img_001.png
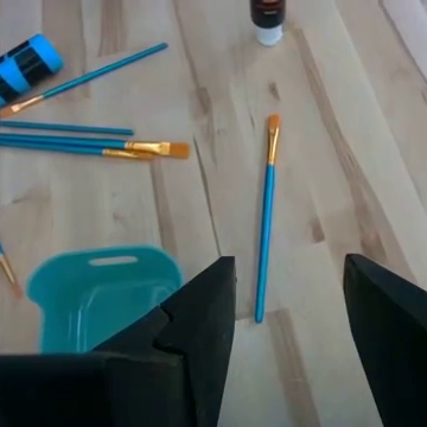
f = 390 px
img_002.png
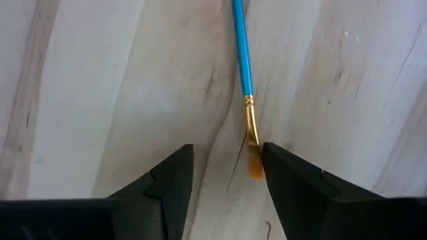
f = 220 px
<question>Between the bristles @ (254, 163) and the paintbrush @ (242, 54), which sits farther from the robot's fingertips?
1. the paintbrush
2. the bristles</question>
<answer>1</answer>
